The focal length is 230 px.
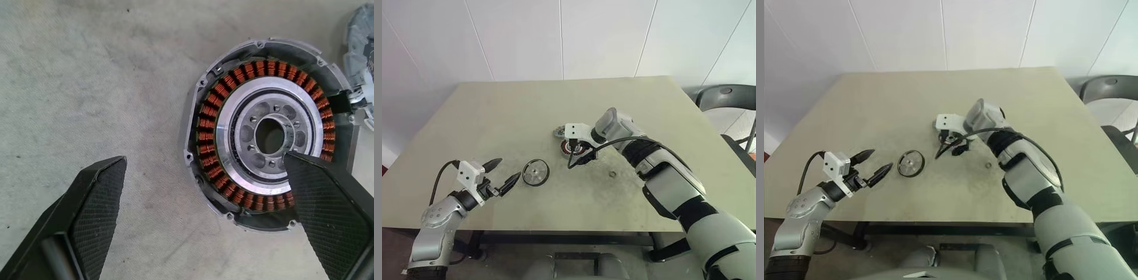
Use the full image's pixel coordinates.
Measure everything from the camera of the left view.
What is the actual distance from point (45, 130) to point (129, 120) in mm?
44

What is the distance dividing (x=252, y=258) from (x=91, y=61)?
6.15 inches

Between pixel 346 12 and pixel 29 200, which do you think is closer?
pixel 29 200

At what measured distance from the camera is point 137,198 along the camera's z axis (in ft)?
0.44

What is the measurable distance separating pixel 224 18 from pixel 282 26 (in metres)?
0.04

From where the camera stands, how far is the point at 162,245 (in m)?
0.14

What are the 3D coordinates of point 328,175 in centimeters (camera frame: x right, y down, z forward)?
(4.5, 1.1, 7.1)

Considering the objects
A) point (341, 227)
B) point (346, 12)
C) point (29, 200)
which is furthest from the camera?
point (346, 12)

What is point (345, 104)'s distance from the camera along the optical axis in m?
0.14

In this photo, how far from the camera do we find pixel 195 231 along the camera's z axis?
0.468 ft

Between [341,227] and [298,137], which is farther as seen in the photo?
[298,137]

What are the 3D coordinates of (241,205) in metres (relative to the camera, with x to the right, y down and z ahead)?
(0.033, 0.038, 0.132)

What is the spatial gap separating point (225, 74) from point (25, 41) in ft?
0.36

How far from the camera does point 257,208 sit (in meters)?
0.13

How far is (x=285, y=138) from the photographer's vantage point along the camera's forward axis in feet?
0.46

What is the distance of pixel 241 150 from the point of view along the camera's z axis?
131 millimetres

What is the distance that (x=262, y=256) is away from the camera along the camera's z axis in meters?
0.15
